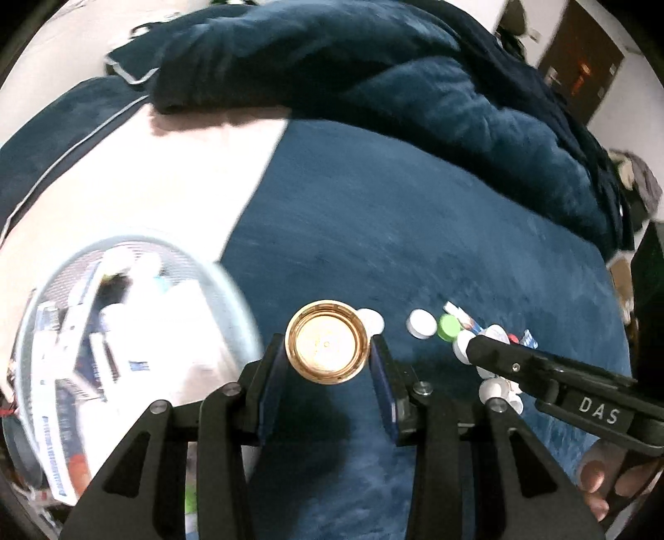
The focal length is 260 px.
Prompt: Which is closest to the camera between the dark bunched quilt seen at x=374, y=83 and the blue blanket seen at x=374, y=229? Use a full sentence.
Response: Measured from the camera, the closer of the dark bunched quilt seen at x=374, y=83 and the blue blanket seen at x=374, y=229 is the blue blanket.

Prompt: Is it more than 700 millimeters from the camera to the pale sheet seen at x=145, y=187? Reply YES or NO.
Response: NO.

Prompt: I'd like the distance from the camera to the gold lid seen at x=328, y=353. Use a full sentence.
Response: The gold lid seen at x=328, y=353 has a depth from the camera of 120 millimeters.

Prompt: Work out which of the basket seen at x=233, y=299 and point x=363, y=374 is closer to the camera. Use a full sentence.
Response: Of the basket seen at x=233, y=299 and point x=363, y=374, the camera is closer to the basket seen at x=233, y=299.

Prompt: Which one is closer up, point x=413, y=222 or point x=140, y=342? Use a full sentence.
Response: Weighing point x=413, y=222 against point x=140, y=342 for camera distance, the nearer is point x=140, y=342.

Prompt: The gold lid seen at x=328, y=353 to the pale sheet seen at x=145, y=187, how far? Use a full sentence.
Response: The vector from the gold lid seen at x=328, y=353 to the pale sheet seen at x=145, y=187 has a length of 385 millimeters.

